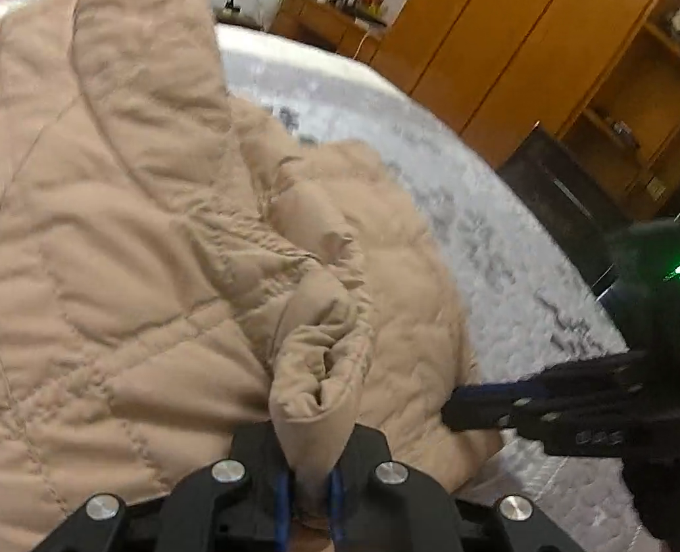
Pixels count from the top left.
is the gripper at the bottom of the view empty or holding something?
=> it's holding a pinched bit of the tan quilted fabric.
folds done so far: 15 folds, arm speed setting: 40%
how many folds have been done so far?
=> 15 folds
Depth of pixel column 496, row 342 minus depth of the jacket @ column 95, row 261?
=> 16.1 cm
Tell me how far into the scene pixel column 525, row 413 sits, measured from the camera.
=> 16.3 cm
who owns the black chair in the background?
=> can't tell from the photo
I'd like the distance from the camera to pixel column 443, row 175.
=> 48.4 cm
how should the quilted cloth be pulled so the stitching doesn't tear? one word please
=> gently
